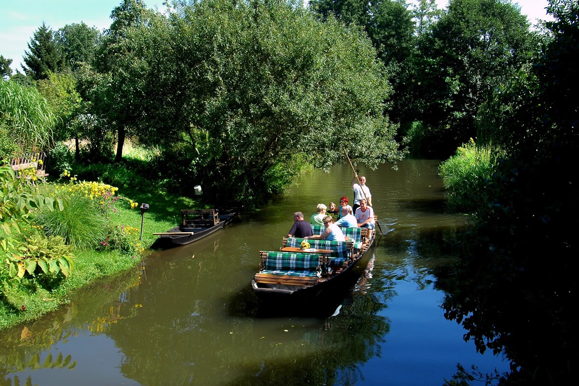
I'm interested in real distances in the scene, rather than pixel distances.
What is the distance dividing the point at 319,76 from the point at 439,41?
22828 mm

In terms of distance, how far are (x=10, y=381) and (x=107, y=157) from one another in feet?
53.6

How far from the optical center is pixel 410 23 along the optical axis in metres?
48.1

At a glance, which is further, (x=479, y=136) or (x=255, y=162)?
(x=255, y=162)

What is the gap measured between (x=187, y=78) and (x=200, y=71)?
0.73 metres

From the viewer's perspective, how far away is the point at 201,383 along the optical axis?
6977 mm

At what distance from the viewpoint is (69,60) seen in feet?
205

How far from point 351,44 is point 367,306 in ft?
45.5

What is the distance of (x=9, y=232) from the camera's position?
7047 mm

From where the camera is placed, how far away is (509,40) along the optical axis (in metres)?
33.4

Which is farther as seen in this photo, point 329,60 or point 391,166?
point 391,166

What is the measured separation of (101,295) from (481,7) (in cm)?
3473

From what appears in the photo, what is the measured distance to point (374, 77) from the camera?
786 inches

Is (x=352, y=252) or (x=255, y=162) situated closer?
(x=352, y=252)

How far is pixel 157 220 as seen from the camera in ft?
52.5

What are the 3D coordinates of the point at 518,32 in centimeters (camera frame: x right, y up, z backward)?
(1613, 1128, -3291)

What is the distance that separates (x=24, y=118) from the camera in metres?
12.0

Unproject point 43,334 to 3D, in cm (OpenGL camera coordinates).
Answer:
(-444, -256, -845)

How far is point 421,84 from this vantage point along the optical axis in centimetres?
3678

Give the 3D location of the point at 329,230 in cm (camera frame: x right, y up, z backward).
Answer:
(93, -87, -1090)

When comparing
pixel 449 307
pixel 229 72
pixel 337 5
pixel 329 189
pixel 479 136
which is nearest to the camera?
pixel 449 307

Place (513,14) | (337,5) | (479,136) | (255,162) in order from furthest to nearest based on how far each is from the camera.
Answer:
(337,5) → (513,14) → (255,162) → (479,136)

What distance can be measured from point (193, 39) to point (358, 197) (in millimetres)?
7833
